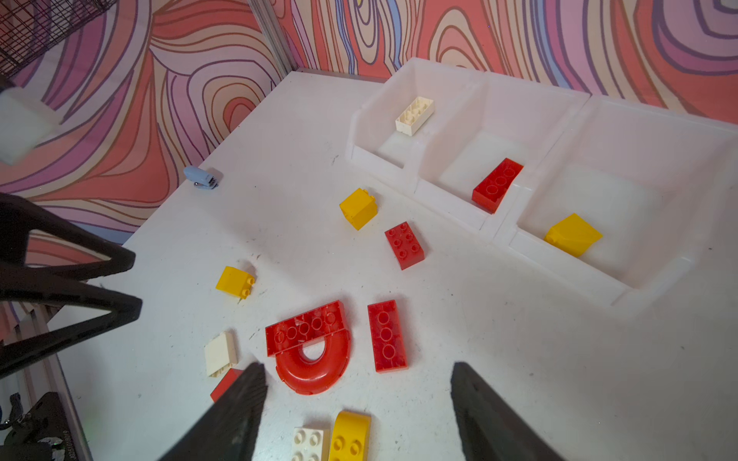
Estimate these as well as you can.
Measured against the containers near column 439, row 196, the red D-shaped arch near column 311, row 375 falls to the left in the image.
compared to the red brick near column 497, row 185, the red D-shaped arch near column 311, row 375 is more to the left in this shot.
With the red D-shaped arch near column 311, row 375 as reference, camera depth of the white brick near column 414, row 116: farther.
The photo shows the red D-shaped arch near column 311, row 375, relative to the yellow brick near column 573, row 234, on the left.
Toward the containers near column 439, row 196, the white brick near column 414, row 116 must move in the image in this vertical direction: down.
